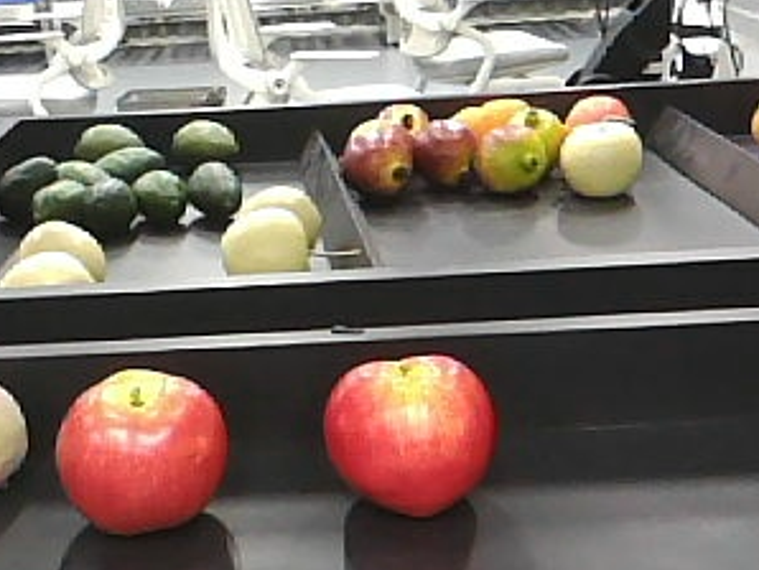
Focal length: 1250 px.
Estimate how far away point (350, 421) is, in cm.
70.8
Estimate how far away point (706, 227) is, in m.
1.203
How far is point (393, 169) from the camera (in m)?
1.329
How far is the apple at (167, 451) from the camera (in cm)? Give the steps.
True size ≈ 9.6 cm
Edges: (57, 451), (227, 451)
Size in pixels = 227 − 57 = 170 px
Depth = focal length × true size / size in pixels = 1250 × 9.6 / 170 = 70.6 cm
